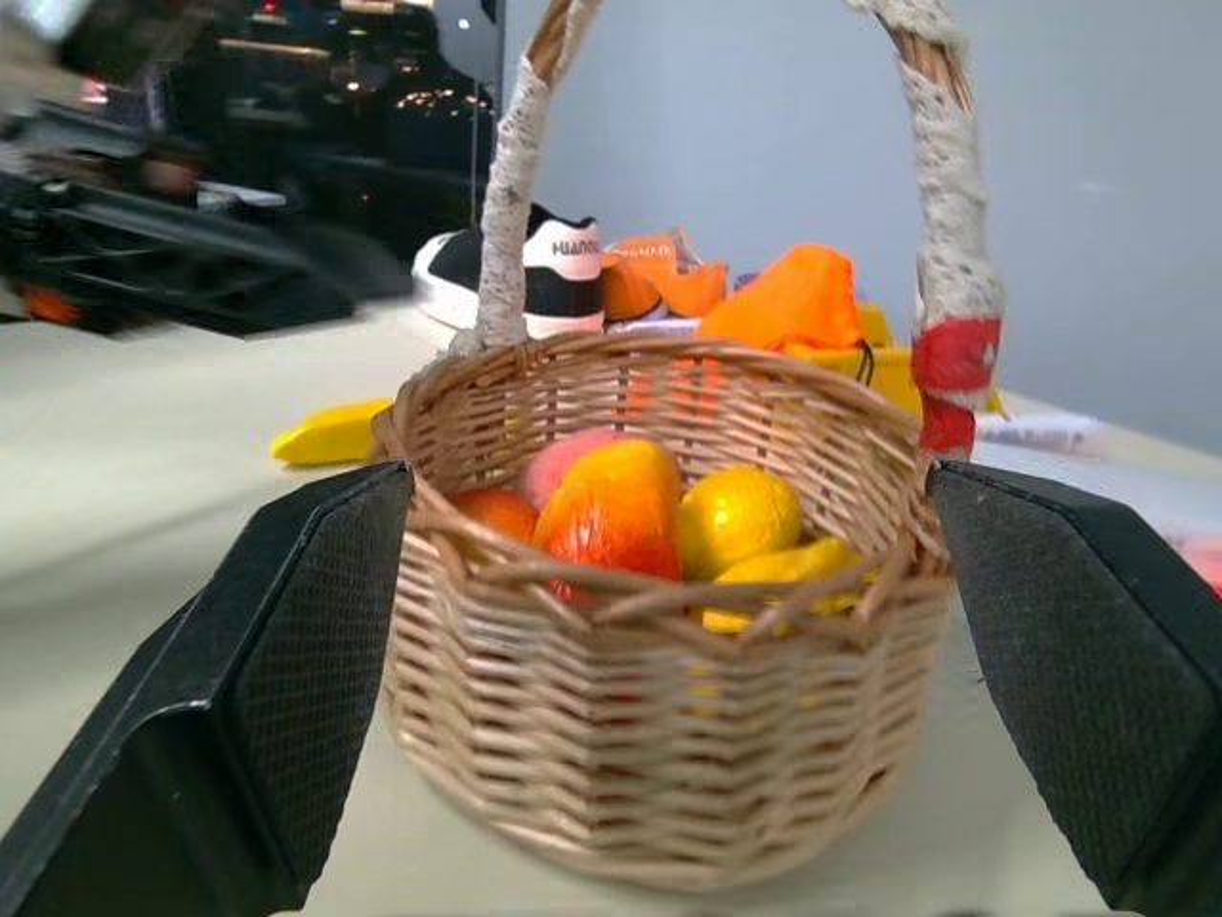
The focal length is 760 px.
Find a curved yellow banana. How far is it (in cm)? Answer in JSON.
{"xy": [337, 434], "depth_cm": 41.3}
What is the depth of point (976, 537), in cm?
9.2
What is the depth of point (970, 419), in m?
0.20
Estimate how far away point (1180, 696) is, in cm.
5.9
